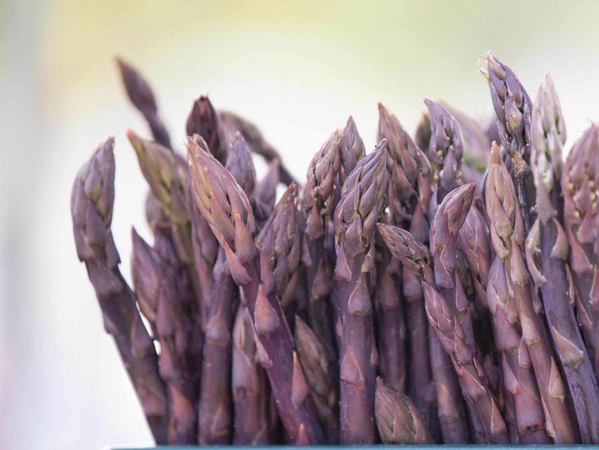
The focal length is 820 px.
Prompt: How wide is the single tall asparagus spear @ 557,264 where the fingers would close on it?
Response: 1.5 centimeters

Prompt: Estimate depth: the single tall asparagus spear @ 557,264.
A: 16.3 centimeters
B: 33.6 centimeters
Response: B

